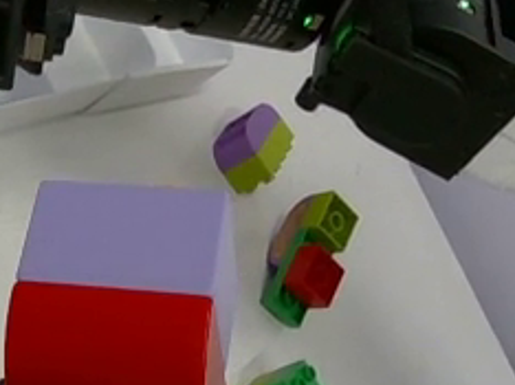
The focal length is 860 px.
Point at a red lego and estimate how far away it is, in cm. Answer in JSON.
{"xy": [313, 278], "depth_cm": 57.8}
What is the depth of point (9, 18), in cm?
25.9
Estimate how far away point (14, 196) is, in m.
0.458
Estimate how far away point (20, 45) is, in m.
0.281
